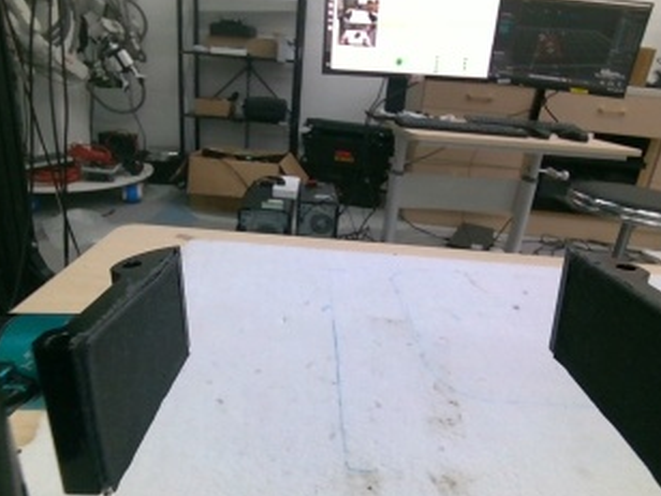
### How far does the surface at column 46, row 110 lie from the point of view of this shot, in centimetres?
243.0

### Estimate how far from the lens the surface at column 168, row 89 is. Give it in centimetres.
308.8

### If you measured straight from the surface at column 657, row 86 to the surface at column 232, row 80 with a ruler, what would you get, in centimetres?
251.5

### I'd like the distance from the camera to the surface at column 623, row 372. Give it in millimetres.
82

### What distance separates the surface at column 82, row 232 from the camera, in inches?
82.9

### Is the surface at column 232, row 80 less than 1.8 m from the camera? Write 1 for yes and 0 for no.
0

